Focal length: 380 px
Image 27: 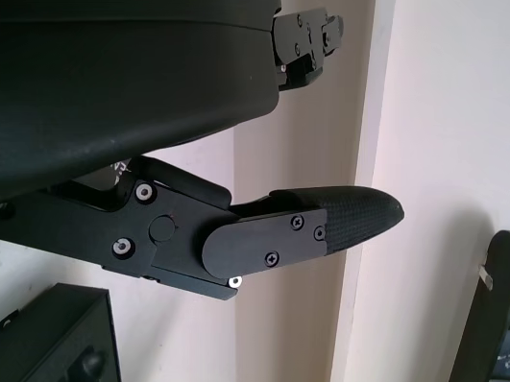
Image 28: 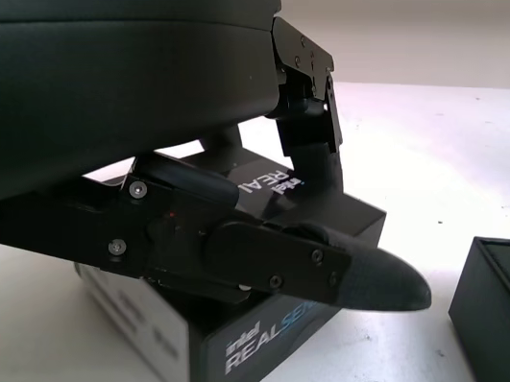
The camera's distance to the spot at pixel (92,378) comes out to 11.2 cm.
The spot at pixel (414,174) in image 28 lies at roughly 23.1 cm from the camera.
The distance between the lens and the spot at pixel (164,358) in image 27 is 36.5 cm.
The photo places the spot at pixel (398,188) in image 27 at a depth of 64.2 cm.
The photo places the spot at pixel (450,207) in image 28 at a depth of 20.0 cm.
